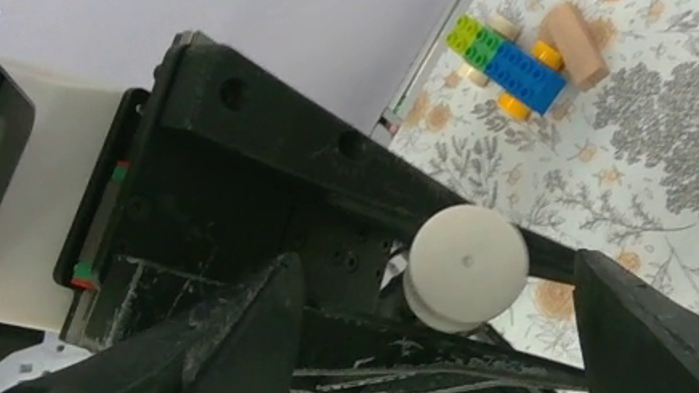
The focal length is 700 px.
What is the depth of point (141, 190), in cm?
15.6
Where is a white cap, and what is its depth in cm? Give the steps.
Location: (468, 251)
Edges: (466, 206), (466, 329)
Span in the image = 329 - 206 = 123 px
Real span: about 2.5 cm
Distance from the camera = focal length * real span / span in the image = 700 * 2.5 / 123 = 14.2 cm
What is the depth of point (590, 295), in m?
0.129
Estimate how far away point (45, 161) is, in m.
0.151
